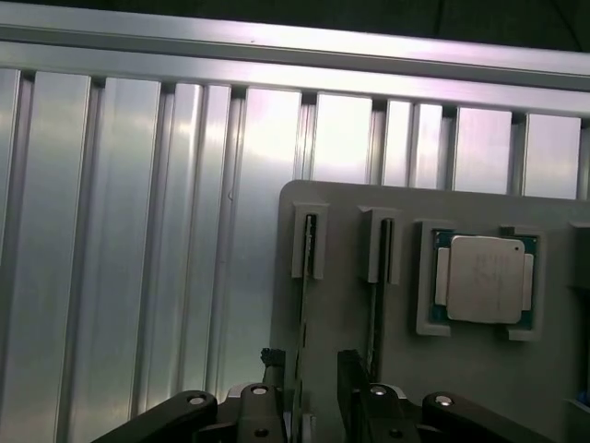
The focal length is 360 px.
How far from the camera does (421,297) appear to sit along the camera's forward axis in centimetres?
18.4

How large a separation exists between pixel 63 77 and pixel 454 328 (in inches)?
10.07

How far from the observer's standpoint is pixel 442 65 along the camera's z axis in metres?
0.21

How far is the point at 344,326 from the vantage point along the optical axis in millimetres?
192

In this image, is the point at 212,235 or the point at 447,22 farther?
the point at 447,22

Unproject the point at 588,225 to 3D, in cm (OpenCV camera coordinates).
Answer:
(15.6, 0.0, 19.1)

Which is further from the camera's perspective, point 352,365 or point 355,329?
point 355,329

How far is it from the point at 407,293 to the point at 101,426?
18.1 cm

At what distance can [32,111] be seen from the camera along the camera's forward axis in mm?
201

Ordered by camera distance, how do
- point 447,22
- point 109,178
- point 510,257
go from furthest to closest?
point 447,22 → point 109,178 → point 510,257

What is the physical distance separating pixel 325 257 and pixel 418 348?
0.07 m

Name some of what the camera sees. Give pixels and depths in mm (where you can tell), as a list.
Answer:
- ram [306,305]
- grey holder [341,212]: 195 mm
- processor chip [486,280]: 180 mm

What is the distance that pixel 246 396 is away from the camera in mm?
106

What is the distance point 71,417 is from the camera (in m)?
0.20

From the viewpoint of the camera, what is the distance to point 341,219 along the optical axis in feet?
0.64

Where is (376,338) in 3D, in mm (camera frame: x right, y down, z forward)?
(40, 55, 177)

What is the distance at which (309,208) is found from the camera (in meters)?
0.17

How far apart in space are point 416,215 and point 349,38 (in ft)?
0.35
